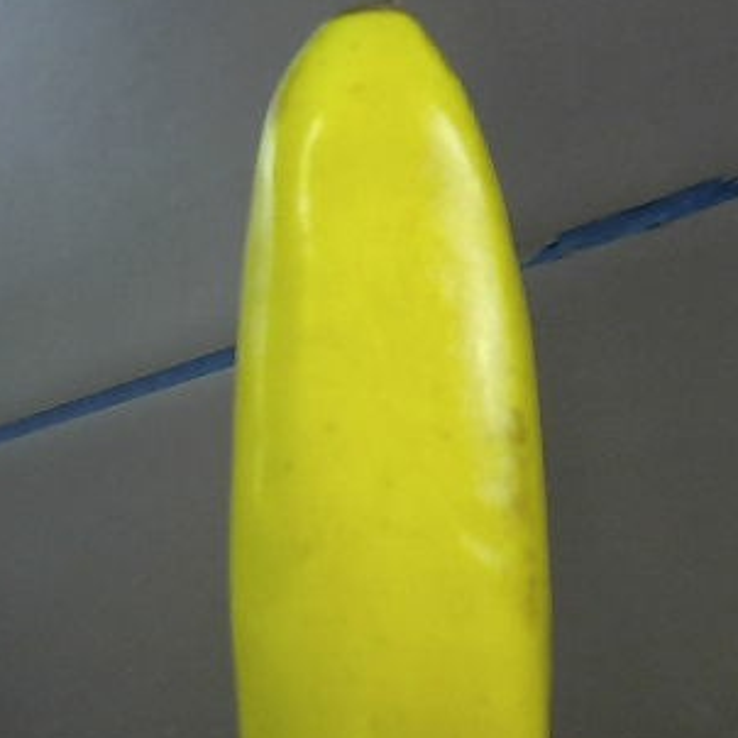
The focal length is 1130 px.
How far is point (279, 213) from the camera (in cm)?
14.3
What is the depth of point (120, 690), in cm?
56.2
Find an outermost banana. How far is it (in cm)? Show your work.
Pixel: (389, 546)
Endpoints: (235, 445), (538, 445)
Span in pixels = 538 - 235 = 303 px
True span ≈ 3.6 cm
Depth = focal length · true span / span in pixels = 1130 · 3.6 / 303 = 13.4 cm
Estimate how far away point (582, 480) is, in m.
0.420
